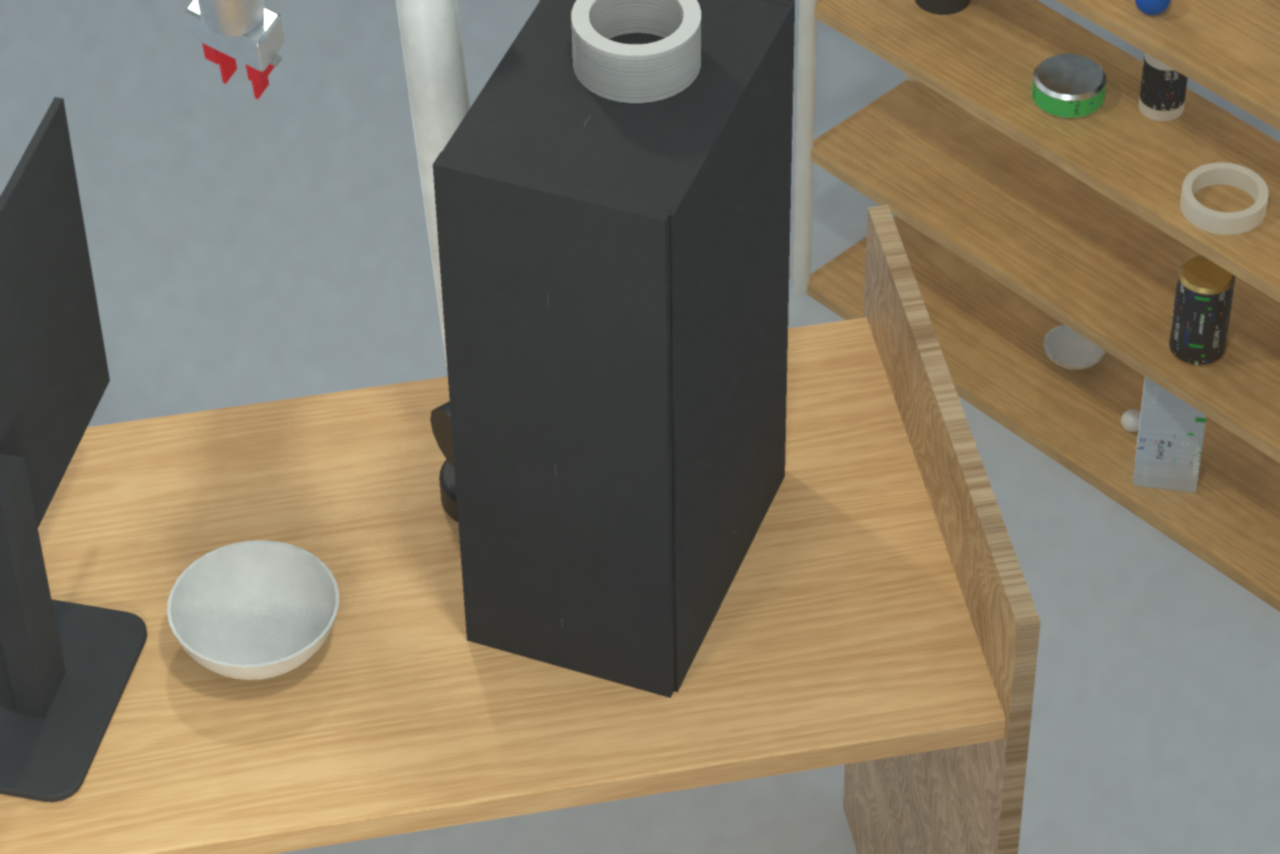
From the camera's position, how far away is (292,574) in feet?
10.470

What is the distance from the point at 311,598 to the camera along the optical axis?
3.181 meters

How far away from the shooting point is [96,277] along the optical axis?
466.2 cm

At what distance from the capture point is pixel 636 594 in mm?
3041

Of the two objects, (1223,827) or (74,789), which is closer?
(74,789)

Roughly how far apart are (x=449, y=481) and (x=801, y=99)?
126.8 cm

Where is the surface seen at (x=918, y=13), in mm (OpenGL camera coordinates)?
(335, 498, -4272)

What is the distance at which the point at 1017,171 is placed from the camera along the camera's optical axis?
4.412 m

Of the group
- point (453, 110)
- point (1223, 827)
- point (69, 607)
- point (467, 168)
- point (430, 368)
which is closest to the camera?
point (467, 168)

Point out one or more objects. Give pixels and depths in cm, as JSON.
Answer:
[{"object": "bowl", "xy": [253, 608], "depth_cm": 319.5}]

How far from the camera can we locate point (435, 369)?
178.29 inches

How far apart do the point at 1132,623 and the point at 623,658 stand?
4.098 feet

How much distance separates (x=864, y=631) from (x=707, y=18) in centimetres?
60.1

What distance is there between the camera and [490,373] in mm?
2919

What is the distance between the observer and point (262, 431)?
3.364 m

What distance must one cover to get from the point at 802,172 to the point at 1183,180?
593 millimetres

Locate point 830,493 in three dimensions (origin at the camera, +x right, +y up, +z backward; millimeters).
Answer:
(177, -62, -3295)

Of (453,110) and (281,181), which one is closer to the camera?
(453,110)
